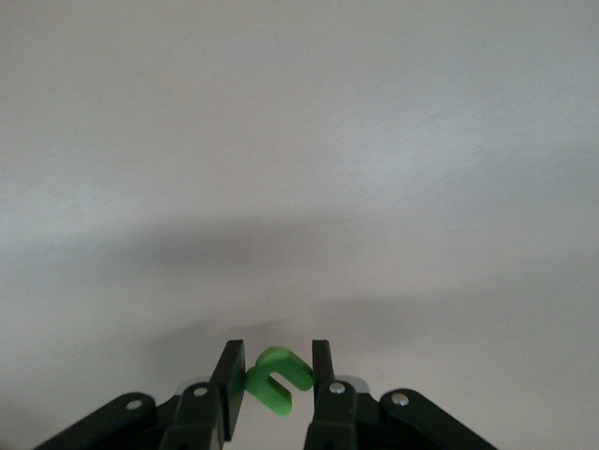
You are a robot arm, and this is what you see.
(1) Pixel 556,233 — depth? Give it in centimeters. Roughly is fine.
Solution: approximately 21 centimeters
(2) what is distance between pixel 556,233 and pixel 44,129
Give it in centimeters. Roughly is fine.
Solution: approximately 31 centimeters
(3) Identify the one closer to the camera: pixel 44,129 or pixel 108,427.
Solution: pixel 108,427
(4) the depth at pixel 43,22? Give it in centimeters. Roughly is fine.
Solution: approximately 21 centimeters
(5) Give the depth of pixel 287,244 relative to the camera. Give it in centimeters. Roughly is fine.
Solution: approximately 21 centimeters
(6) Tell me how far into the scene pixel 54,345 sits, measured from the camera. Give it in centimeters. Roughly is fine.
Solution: approximately 22 centimeters
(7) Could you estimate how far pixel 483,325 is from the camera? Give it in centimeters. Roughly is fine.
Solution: approximately 21 centimeters
